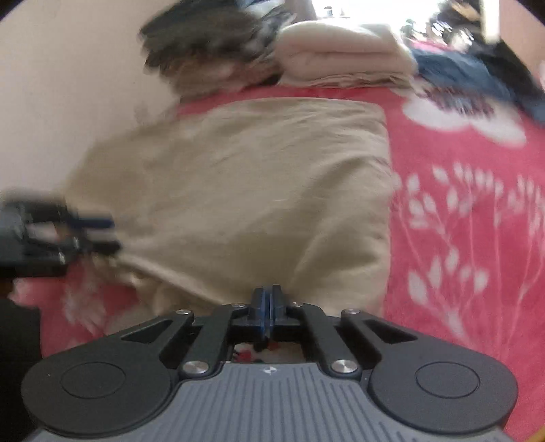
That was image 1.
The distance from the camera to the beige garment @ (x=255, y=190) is 0.194 meters.
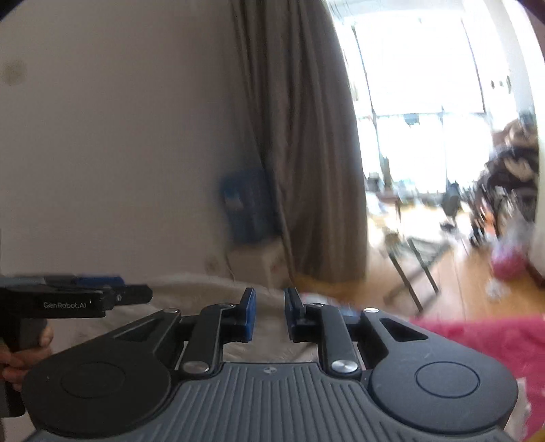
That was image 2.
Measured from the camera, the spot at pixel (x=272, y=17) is 0.945 meters away.
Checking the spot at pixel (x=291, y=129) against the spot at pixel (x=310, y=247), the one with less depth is the spot at pixel (x=291, y=129).
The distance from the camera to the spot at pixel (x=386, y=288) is 1.296 meters.
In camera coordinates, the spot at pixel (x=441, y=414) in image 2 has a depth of 0.035 meters.
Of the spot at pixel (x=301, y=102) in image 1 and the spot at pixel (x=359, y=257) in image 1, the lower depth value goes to the spot at pixel (x=359, y=257) in image 1.
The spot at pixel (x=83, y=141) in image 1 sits 0.824 meters from the camera.
